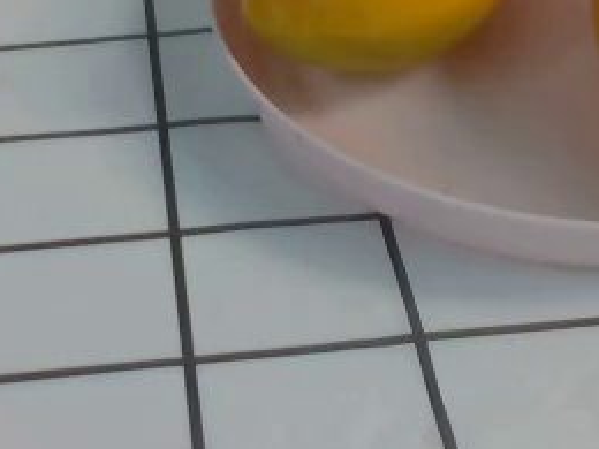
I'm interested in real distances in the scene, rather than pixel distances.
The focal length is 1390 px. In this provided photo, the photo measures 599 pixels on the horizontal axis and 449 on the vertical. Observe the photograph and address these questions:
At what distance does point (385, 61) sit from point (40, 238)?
91 millimetres

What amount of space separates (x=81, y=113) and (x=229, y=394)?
0.101m

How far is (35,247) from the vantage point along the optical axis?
1.024 ft

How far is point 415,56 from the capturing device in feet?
1.089

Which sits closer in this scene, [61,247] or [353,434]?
[353,434]

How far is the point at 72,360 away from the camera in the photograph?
287 mm

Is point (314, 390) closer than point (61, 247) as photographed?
Yes

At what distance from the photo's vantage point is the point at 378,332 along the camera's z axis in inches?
11.51

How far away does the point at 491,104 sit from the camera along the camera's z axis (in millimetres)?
346

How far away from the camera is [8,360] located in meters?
0.288

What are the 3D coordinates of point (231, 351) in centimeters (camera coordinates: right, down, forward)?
(-1.4, 2.6, 28.9)

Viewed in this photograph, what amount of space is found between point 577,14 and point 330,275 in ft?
0.381

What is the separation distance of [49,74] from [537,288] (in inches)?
5.55

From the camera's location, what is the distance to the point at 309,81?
0.351 meters

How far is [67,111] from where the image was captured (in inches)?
13.74

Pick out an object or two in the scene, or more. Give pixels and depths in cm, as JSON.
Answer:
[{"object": "pink plate", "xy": [512, 194], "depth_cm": 32.2}]

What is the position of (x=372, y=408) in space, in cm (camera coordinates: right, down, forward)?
(1.4, 3.7, 27.7)
